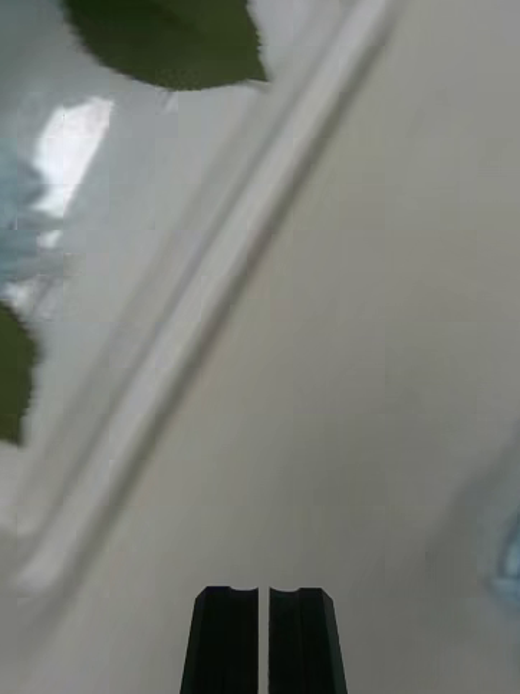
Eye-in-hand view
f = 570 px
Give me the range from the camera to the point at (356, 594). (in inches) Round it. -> Approximately 12 inches.
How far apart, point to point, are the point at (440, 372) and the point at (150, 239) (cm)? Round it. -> Approximately 18 centimetres.
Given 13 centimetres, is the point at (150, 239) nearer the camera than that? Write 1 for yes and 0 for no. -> 0
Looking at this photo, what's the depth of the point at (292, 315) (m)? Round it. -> Approximately 0.30 metres.
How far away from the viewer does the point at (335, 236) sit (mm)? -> Approximately 306 millimetres.
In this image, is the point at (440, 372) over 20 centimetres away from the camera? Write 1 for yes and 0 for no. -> 1
